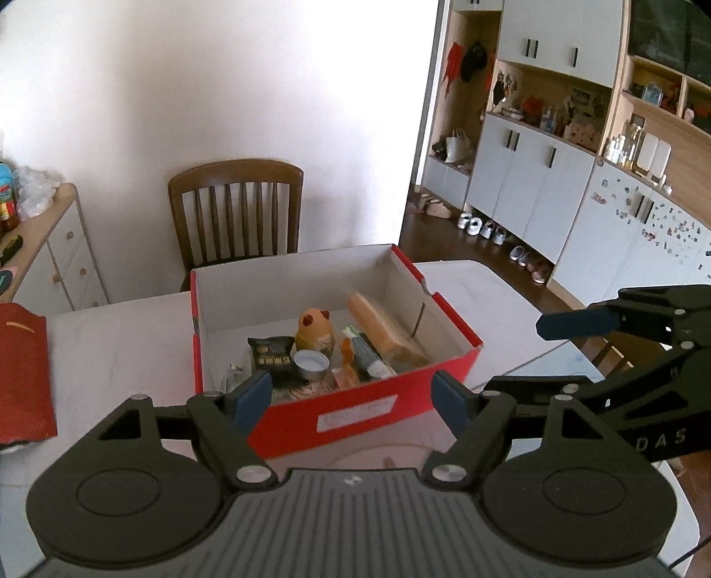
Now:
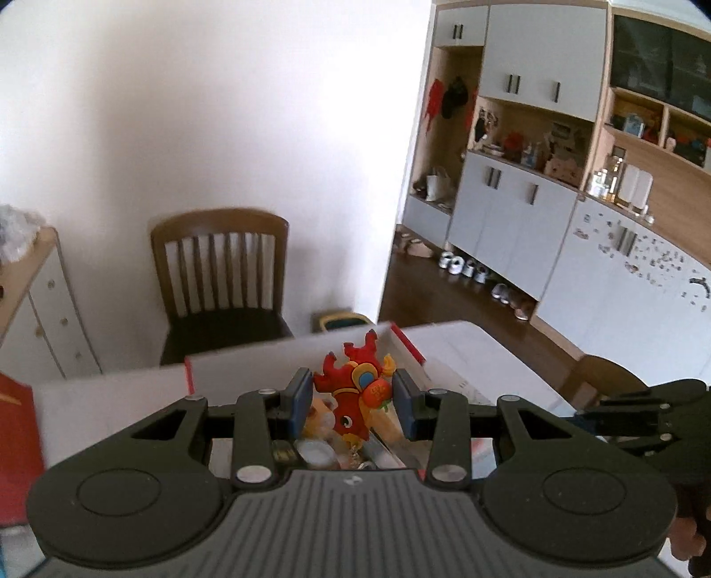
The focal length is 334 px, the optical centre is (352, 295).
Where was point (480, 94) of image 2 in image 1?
[498, 57]
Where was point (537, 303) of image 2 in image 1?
[553, 266]
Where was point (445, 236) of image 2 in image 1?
[463, 197]
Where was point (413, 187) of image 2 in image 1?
[432, 148]
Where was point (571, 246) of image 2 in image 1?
[588, 210]
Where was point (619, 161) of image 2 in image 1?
[637, 129]
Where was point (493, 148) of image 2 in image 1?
[512, 111]
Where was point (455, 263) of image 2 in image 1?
[474, 224]
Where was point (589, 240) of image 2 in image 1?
[606, 205]
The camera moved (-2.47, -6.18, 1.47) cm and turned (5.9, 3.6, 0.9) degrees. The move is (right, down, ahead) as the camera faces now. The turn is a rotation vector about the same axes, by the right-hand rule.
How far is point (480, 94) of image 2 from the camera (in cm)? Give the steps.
Match in image 1: (498, 57)
Lens distortion: too large to triangulate
Depth by eye ~ 202.8 cm
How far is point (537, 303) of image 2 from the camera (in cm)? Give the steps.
Match in image 1: (553, 266)
Lens distortion: too large to triangulate
Depth by eye ~ 210.5 cm
